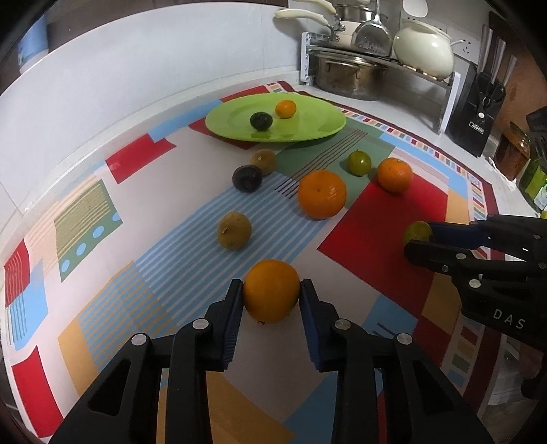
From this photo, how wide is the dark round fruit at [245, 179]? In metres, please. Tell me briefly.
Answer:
roughly 0.027 metres
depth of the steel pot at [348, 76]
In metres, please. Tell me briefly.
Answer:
Its depth is about 0.380 metres.
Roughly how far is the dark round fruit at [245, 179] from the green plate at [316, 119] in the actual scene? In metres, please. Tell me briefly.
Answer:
They're about 0.200 metres apart.
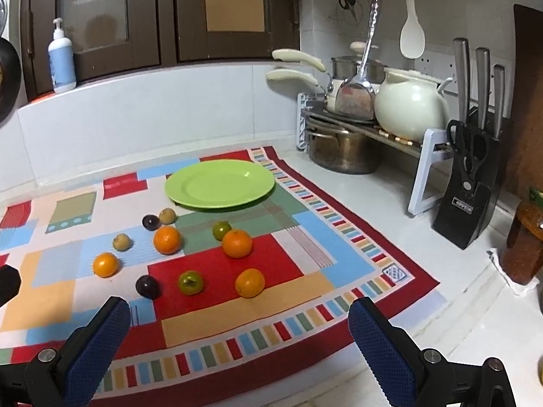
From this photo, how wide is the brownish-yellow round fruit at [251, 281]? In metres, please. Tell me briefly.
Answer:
roughly 0.035 metres
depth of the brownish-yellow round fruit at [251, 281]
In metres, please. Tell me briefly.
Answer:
Its depth is about 0.294 metres.
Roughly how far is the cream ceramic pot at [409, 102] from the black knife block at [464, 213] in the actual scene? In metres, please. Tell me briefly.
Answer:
They're about 0.212 metres apart.
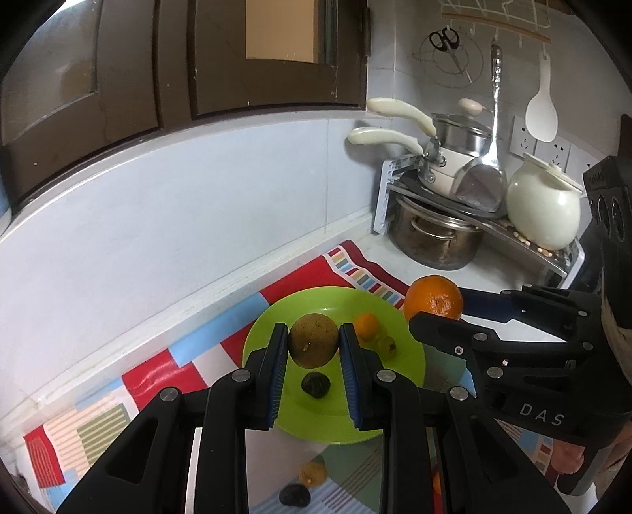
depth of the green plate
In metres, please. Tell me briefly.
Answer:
Its depth is about 0.218 metres.
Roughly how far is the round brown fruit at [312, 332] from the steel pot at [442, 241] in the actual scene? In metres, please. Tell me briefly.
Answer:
They're about 0.364 metres apart.
